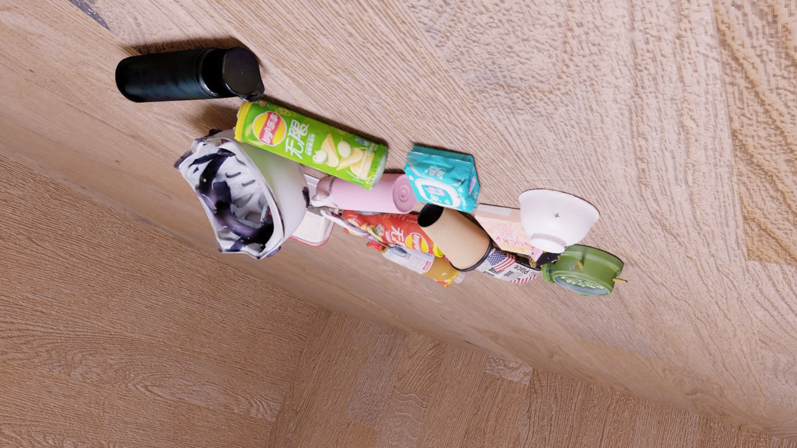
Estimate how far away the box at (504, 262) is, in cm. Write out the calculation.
Edge pixels: (485, 257), (536, 278)
Physical span ≈ 10.7 cm
Apparent span = √((536 − 485)² + (278 − 257)²) = 55 px
Focal length ≈ 570 px
Distance = focal length × physical span / apparent span = 570 × 10.7 / 55 = 110.9 cm
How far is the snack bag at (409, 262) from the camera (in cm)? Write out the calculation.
Edge pixels: (369, 240), (455, 280)
Physical span ≈ 21.4 cm
Apparent span = √((455 − 369)² + (280 − 240)²) = 95 px
Distance = focal length × physical span / apparent span = 570 × 21.4 / 95 = 128.4 cm
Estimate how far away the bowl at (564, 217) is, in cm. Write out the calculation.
Edge pixels: (520, 218), (599, 218)
Physical span ≈ 11.5 cm
Apparent span = 599 − 520 = 79 px
Distance = focal length × physical span / apparent span = 570 × 11.5 / 79 = 83.0 cm
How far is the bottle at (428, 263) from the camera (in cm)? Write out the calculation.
Edge pixels: (387, 247), (461, 281)
Physical span ≈ 17.2 cm
Apparent span = √((461 − 387)² + (281 − 247)²) = 81 px
Distance = focal length × physical span / apparent span = 570 × 17.2 / 81 = 121.0 cm
